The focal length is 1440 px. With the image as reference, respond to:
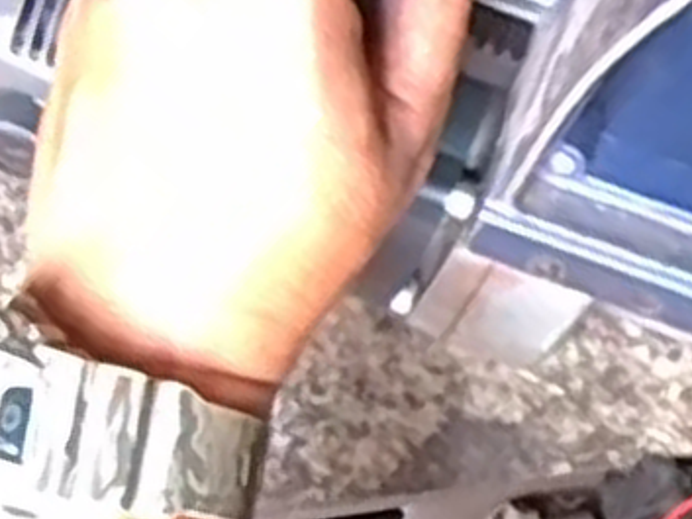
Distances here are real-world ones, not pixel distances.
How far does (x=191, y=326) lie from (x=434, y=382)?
6.58 inches

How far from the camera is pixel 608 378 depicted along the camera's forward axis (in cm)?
45.1

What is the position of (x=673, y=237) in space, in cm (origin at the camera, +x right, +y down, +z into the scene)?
(7.2, -0.4, 34.0)

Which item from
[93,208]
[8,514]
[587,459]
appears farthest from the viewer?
[587,459]

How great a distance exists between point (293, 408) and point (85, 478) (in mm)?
172

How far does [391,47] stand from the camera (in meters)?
0.309

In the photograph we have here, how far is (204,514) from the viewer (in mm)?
278

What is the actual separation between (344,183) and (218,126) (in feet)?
0.089

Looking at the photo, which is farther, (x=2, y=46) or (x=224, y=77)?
(x=2, y=46)

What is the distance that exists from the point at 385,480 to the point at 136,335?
0.518 ft

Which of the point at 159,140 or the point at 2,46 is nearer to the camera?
the point at 159,140

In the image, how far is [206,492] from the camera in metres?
0.278

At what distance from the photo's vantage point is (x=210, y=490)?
0.917 ft

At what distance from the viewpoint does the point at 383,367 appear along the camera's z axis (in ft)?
1.459

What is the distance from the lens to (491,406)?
44.2 cm

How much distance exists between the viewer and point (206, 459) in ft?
0.916

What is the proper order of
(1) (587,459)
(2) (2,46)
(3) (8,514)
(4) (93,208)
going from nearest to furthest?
(3) (8,514) → (4) (93,208) → (2) (2,46) → (1) (587,459)

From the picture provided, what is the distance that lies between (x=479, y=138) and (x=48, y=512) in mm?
170

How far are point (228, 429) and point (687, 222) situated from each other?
0.120m

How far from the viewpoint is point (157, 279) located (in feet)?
0.952

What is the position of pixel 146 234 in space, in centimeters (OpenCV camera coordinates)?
(-4.0, -0.5, 29.1)

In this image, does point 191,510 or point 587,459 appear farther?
point 587,459

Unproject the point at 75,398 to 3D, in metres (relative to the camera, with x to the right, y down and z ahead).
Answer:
(-0.051, 0.026, 0.268)
